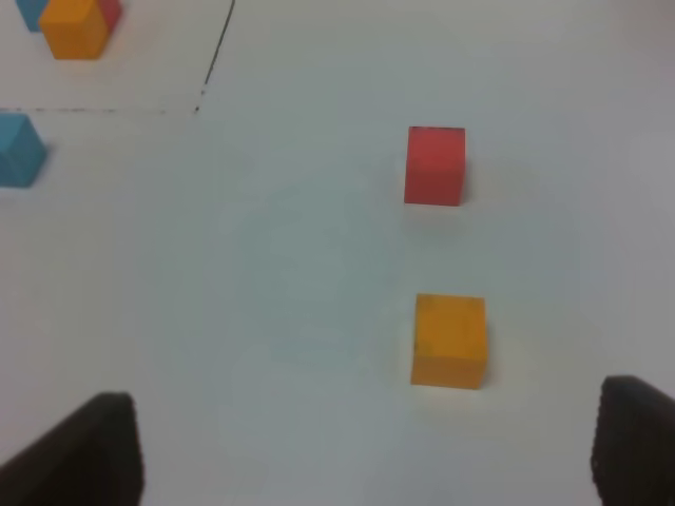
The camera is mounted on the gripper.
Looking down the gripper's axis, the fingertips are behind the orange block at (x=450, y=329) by 8 inches.
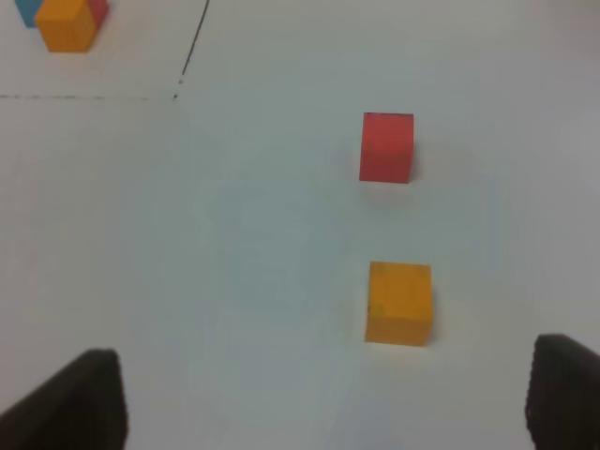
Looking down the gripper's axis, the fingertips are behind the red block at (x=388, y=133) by 13 inches.
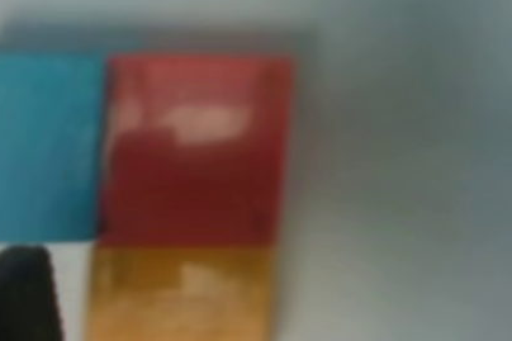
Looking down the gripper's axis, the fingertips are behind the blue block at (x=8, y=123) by 2 inches.
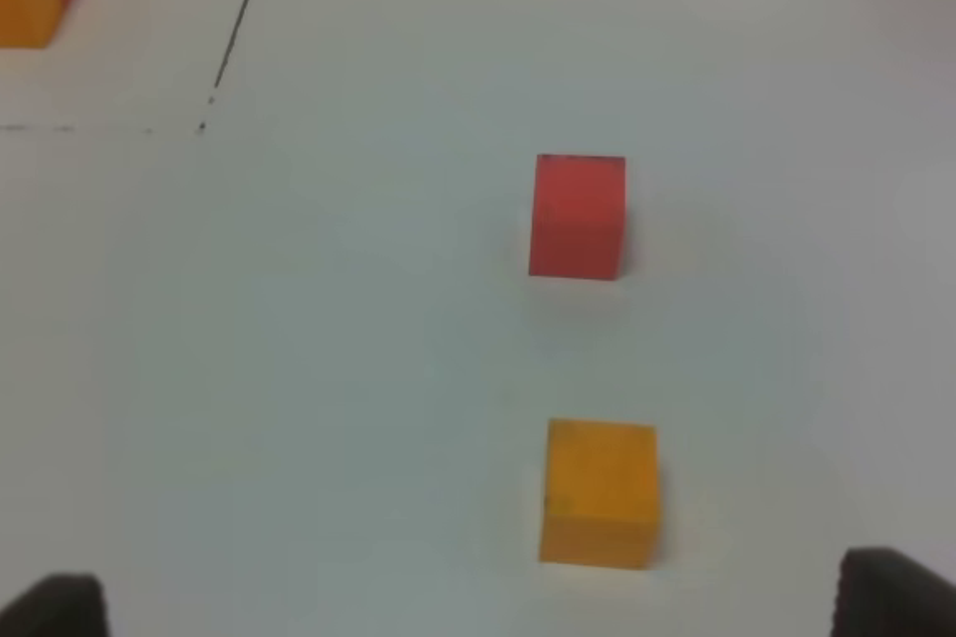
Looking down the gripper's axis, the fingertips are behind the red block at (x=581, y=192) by 13 inches.
